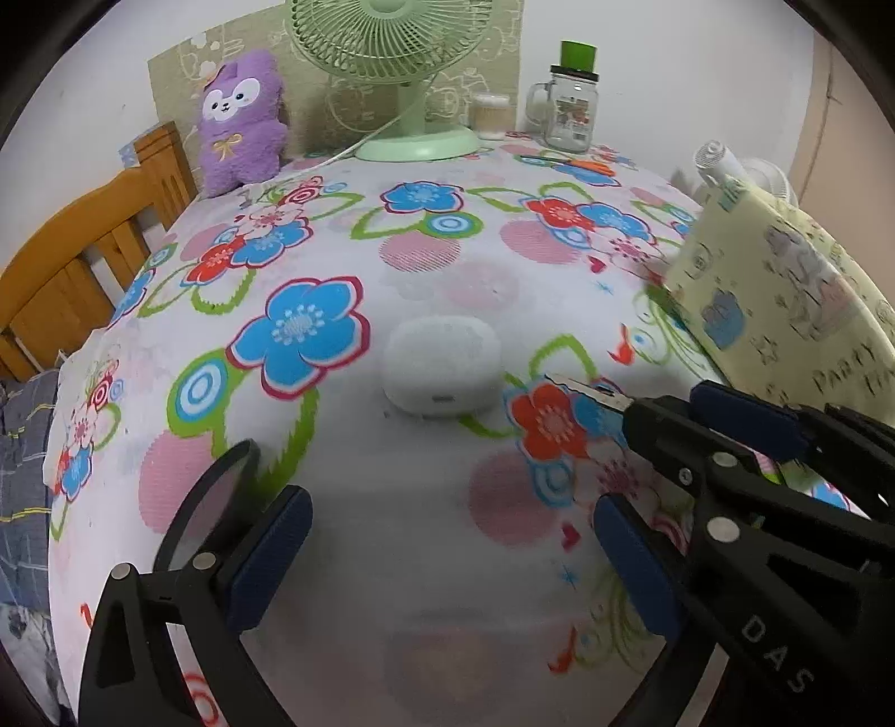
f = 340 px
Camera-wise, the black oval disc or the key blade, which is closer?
black oval disc
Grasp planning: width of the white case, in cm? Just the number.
4.9
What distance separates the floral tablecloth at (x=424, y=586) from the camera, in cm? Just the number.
10.3
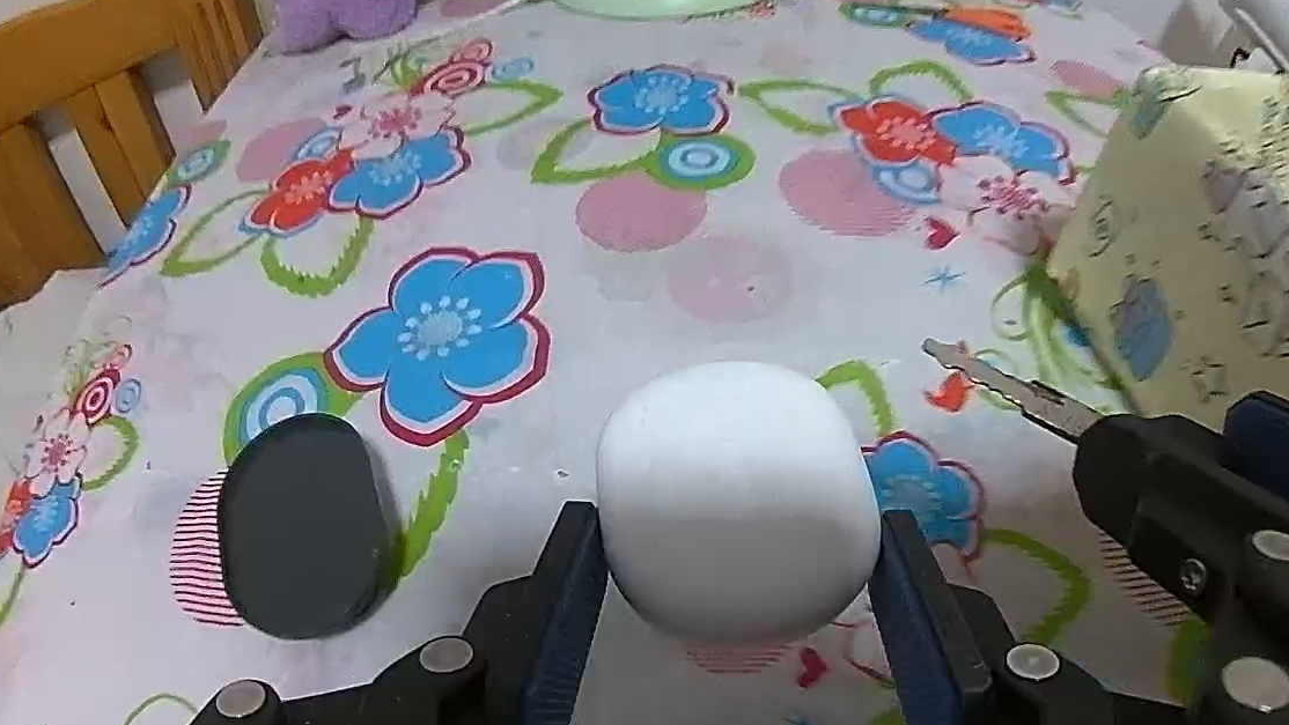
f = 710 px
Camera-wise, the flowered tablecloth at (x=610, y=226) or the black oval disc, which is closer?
black oval disc
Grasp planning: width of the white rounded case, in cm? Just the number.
4.5
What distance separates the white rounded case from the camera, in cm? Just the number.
11.0
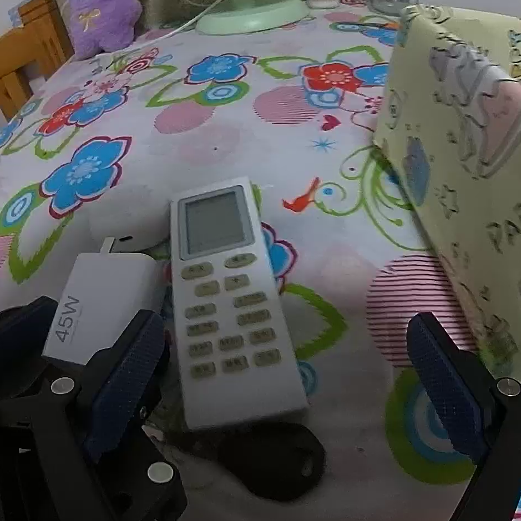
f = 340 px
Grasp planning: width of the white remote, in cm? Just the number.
4.4
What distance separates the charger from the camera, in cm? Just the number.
13.1
